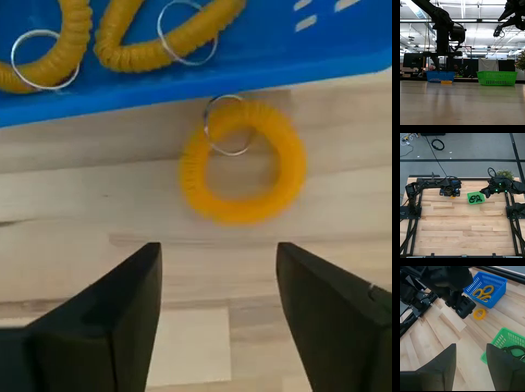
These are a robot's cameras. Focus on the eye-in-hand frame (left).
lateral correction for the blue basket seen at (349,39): Right.
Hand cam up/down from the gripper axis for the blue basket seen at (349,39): Up.
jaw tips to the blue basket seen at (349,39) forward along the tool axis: 1.1 cm.
